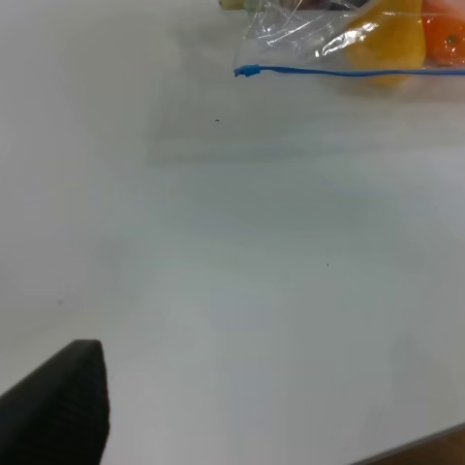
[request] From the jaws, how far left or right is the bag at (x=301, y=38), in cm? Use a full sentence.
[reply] The side offset from the fingertips to the bag at (x=301, y=38) works out to 1.9cm right.
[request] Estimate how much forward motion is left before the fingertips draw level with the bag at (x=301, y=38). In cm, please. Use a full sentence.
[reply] The forward offset of the bag at (x=301, y=38) from the gripper's fingertips along the gripper's axis is 42.1cm.
